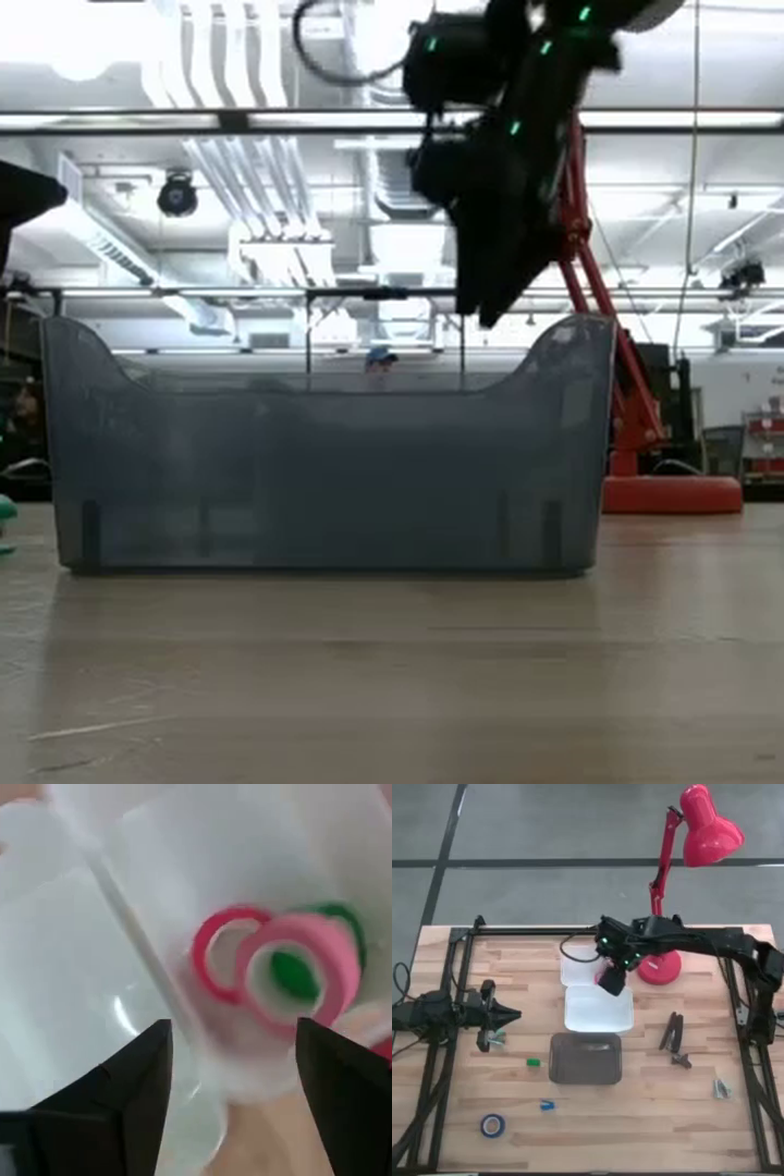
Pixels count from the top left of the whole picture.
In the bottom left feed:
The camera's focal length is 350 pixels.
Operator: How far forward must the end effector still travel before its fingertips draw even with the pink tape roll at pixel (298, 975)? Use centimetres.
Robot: It's 8.8 cm.
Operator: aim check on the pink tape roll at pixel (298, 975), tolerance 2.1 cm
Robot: no
